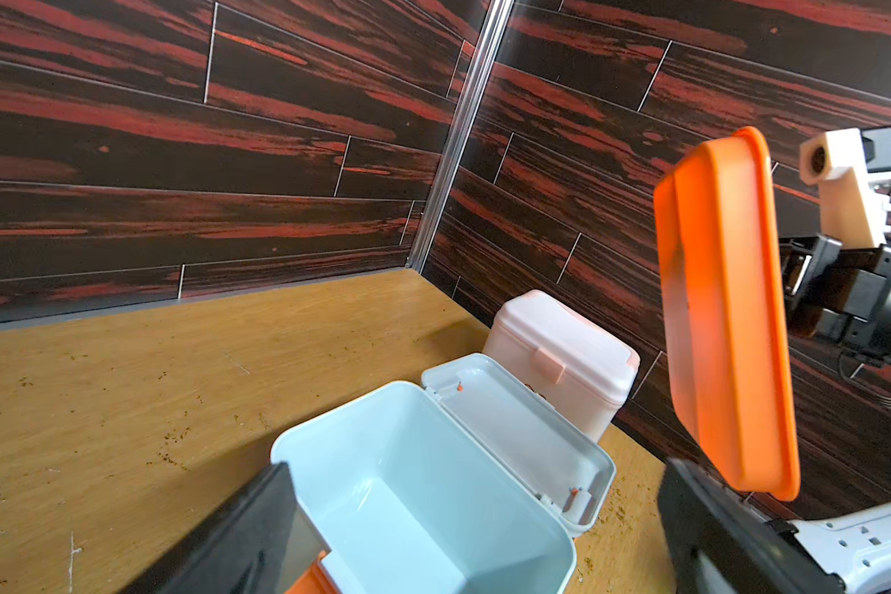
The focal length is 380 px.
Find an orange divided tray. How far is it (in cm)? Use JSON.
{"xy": [726, 322], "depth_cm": 23.1}
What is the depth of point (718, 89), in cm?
60.3
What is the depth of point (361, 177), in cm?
75.2
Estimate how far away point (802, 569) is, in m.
0.07
